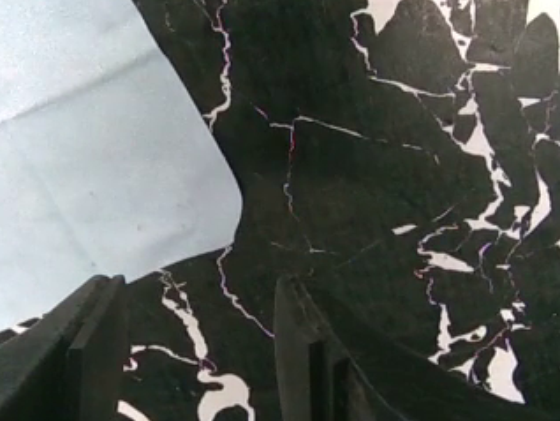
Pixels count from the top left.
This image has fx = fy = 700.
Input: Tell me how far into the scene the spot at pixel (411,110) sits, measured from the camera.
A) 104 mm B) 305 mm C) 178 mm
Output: C
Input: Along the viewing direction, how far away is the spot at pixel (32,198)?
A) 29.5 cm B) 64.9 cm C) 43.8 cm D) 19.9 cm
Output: D
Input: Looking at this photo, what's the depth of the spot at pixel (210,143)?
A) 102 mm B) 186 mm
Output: B
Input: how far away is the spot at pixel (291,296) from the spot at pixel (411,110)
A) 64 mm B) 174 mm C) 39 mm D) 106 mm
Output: A
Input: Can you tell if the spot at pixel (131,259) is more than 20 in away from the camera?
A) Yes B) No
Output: B
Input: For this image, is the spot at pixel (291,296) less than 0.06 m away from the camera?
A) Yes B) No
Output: B
